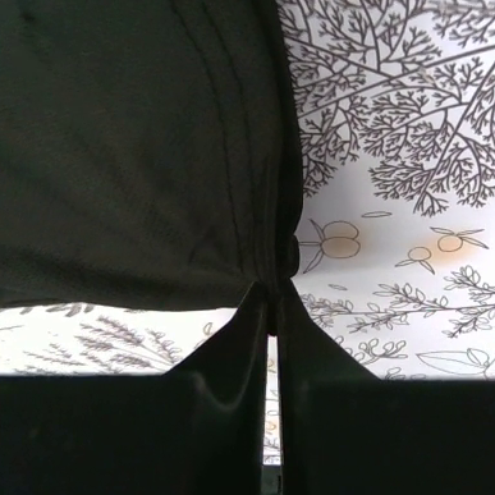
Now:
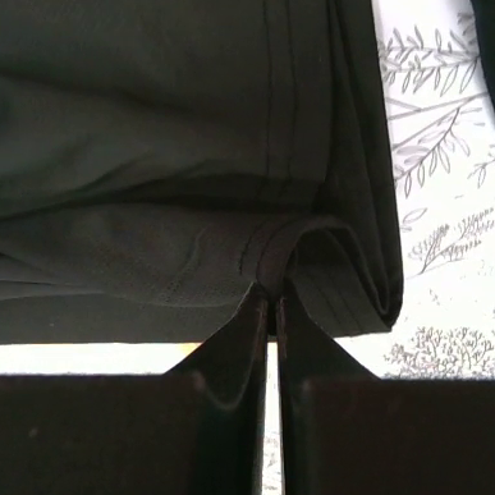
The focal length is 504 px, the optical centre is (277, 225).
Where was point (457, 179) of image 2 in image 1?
out of view
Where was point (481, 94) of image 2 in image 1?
out of view
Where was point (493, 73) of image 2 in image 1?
out of view
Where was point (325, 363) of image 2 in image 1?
on the gripper
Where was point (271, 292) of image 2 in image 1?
on the gripper
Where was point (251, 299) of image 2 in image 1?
on the gripper
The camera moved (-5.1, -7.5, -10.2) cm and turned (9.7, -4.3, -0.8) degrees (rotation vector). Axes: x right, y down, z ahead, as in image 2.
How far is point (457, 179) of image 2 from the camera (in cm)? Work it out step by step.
Match in image 1: out of view, so can't triangulate
Depth by eye ≈ 16.5 cm
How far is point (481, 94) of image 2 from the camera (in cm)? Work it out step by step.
Match in image 1: out of view, so can't triangulate
Depth by eye ≈ 14.9 cm
